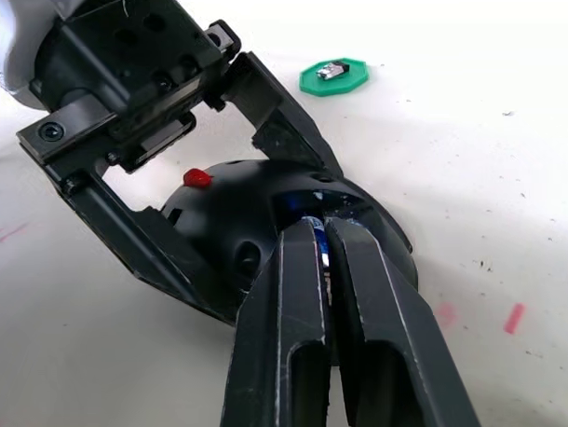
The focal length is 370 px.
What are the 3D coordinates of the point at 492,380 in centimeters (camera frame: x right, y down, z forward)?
(5.6, 4.5, 9.7)

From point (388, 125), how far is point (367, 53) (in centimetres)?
9.4

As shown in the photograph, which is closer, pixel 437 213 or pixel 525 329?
pixel 525 329

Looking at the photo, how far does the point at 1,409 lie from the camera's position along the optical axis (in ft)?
0.396

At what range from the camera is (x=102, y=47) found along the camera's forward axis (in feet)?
0.357

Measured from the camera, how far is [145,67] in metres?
0.113

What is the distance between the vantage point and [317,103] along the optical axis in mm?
221

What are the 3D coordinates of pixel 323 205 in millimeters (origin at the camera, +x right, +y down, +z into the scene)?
(13, -3, 117)

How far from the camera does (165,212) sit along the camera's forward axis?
0.437ft

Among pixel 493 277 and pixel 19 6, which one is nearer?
pixel 19 6

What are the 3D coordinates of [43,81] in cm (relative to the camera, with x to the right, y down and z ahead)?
(-7.9, -4.3, 11.7)

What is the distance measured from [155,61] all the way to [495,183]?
0.135 metres

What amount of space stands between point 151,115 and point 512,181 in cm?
13.9

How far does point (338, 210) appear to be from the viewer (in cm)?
11.7

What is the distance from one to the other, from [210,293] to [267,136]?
0.231 ft

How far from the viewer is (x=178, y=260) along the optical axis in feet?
0.345

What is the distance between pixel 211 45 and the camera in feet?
0.423

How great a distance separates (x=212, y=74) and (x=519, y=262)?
0.415 ft

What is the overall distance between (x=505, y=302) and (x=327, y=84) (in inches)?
6.51

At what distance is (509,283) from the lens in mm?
115

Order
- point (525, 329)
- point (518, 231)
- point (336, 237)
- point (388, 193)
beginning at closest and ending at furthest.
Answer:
point (336, 237), point (525, 329), point (518, 231), point (388, 193)

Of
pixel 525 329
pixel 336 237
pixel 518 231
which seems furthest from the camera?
pixel 518 231

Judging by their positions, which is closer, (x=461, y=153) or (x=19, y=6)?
(x=19, y=6)
